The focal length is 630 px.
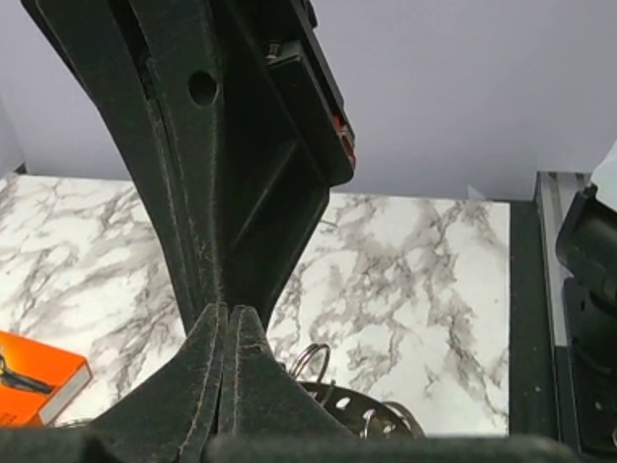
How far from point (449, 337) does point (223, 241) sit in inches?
16.93

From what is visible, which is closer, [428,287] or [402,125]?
[428,287]

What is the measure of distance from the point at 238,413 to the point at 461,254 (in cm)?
61.2

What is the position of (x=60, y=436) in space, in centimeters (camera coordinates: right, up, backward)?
(-1.4, -1.1, -3.4)

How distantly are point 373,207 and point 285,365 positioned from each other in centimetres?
27.9

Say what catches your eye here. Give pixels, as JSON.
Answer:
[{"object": "keyring", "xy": [372, 410]}]

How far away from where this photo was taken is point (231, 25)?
0.170 m

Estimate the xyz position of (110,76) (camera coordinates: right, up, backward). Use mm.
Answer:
(-55, 43, -174)

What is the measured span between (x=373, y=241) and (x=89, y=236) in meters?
0.340

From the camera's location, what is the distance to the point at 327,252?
2.264ft

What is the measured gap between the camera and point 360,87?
0.770 m

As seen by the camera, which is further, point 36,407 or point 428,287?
point 428,287

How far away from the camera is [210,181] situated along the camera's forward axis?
0.170 m

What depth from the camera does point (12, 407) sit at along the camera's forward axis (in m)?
0.494

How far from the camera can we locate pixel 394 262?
2.192ft

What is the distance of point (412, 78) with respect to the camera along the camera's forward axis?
749 millimetres

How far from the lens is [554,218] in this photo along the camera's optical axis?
711mm

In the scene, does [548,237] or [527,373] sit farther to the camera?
[548,237]
